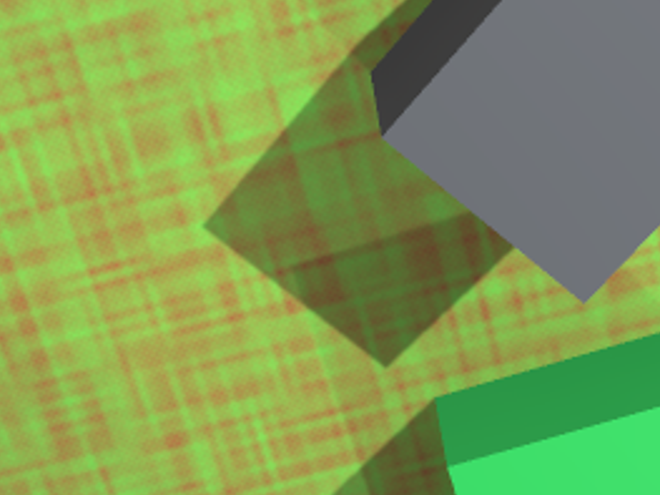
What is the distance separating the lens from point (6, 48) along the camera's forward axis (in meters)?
0.22

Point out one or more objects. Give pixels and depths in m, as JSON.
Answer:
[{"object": "cube", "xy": [560, 96], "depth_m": 0.188}]

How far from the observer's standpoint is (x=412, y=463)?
0.24 metres

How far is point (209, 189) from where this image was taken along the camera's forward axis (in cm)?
22.7

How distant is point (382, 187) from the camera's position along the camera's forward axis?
0.745 ft

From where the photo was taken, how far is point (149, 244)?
0.753 feet

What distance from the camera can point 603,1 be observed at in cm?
18.5

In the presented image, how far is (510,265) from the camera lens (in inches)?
9.11

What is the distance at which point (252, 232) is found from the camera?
0.752ft
